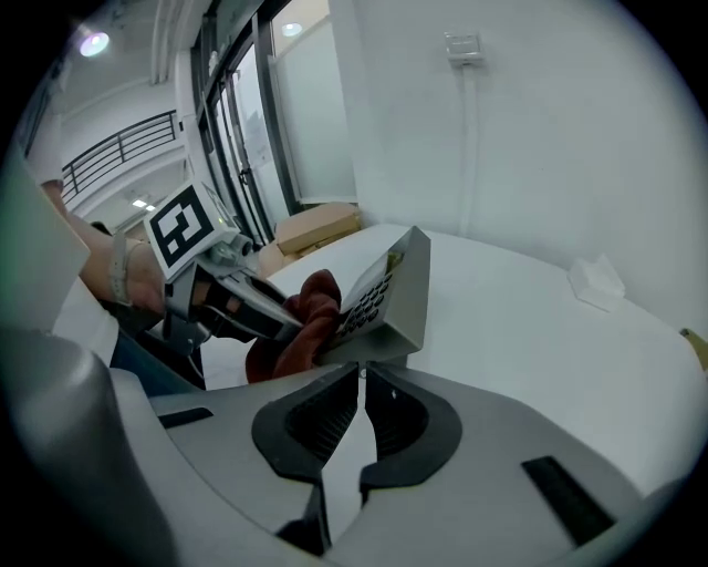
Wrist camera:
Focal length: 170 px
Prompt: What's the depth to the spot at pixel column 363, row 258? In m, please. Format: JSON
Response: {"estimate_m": 0.396}

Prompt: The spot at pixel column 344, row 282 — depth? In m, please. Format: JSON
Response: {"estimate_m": 0.331}

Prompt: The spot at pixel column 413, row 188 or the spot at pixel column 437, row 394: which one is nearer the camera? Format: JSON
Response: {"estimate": "spot at pixel column 437, row 394"}

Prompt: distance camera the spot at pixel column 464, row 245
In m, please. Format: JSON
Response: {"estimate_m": 0.380}

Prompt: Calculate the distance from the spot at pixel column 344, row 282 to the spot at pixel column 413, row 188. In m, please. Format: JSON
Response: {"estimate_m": 0.359}

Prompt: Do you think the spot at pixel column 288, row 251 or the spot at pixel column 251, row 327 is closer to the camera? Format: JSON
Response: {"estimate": "spot at pixel column 251, row 327"}

